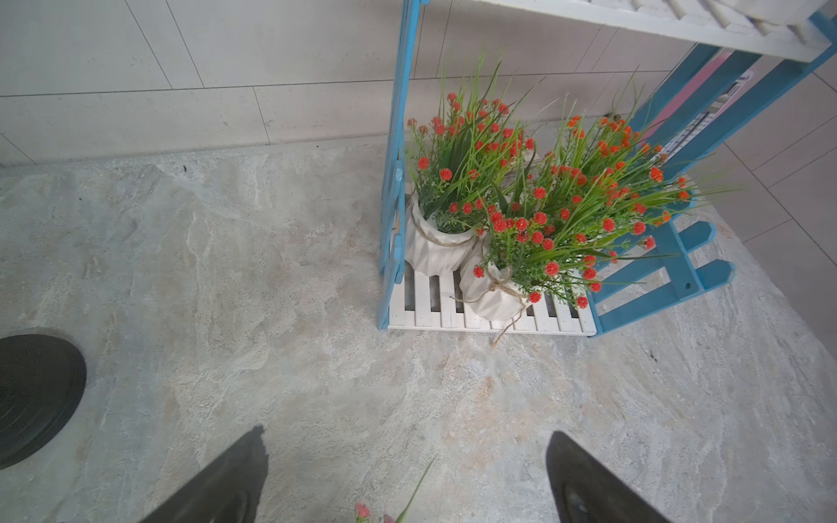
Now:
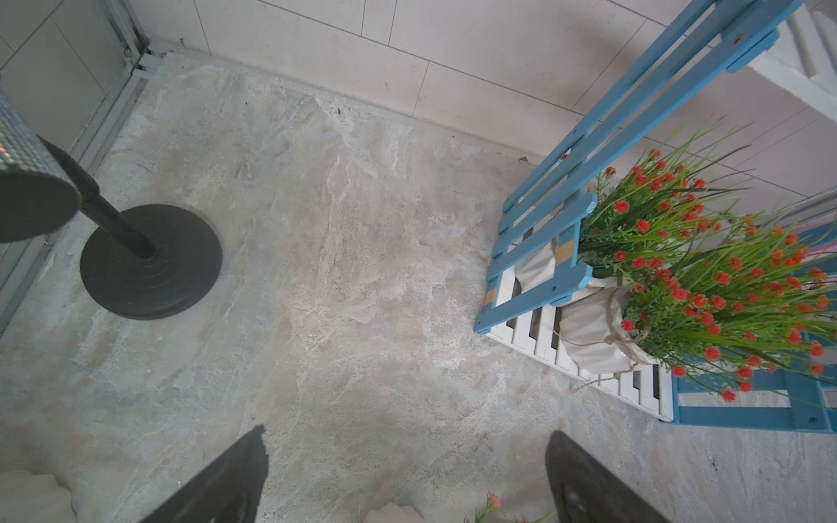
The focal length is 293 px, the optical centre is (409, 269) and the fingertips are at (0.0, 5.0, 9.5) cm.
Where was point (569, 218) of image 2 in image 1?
[393, 191]
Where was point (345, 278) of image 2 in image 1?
[227, 332]
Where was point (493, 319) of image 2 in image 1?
[390, 310]
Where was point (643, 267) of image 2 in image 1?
[472, 211]
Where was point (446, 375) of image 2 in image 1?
[358, 384]
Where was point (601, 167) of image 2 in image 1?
[400, 132]
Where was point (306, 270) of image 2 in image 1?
[183, 341]
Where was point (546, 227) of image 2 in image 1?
[387, 206]
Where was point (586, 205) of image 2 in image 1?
[395, 174]
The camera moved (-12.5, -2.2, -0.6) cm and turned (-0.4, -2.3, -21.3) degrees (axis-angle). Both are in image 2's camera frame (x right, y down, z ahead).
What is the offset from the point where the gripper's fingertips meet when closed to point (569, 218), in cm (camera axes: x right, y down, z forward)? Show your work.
Match in image 1: (393, 191)
Lens distortion: small
With the camera's turn undone = (393, 191) rotated by (0.4, 2.3, 21.3) degrees = (434, 190)
Disparity in x = 434 - 569 = -135 px
Pixels from centre = 434 - 409 = 25 px
Depth = (focal length × move right - pixels from centre × move ahead) / disparity = (293 × (-12.5) - 25 × (-0.6)) / (-135) = (-3662.5 - (-15)) / (-135) = -3647.5 / (-135) = 27.0 cm
Right of the camera ≈ 14.8 cm
Down from the camera ≈ -4.5 cm
Offset = (right, down, depth) - fingertips = (14.8, -4.5, 27.0) - (0.0, 5.0, 9.5) = (14.8, -9.5, 17.5) cm
If I closed now, would that point be between the fingertips? no
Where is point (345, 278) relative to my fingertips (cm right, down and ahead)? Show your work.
Match in image 1: (227, 332)
Lens distortion: small
With the camera's turn undone = (227, 332) rotated by (0.4, 2.3, 21.3) degrees = (233, 262)
Disparity in x = 233 - 345 = -112 px
Pixels from centre = 233 - 409 = -176 px
Depth = (focal length × move right - pixels from centre × move ahead) / disparity = (293 × (-12.5) - (-176) × (-0.6)) / (-112) = (-3662.5 - 105.6) / (-112) = -3768.1 / (-112) = 33.6 cm
Right of the camera = (x - centre x) × depth / focal length = (345 - 409) × 33.6 / 293 = -7.3 cm
Down from the camera = (y - centre y) × depth / focal length = (278 - 269) × 33.6 / 293 = 1.0 cm
Offset = (right, down, depth) - fingertips = (-7.3, 1.0, 33.6) - (0.0, 5.0, 9.5) = (-7.3, -4.0, 24.1) cm
If I closed now, would that point be between the fingertips? no
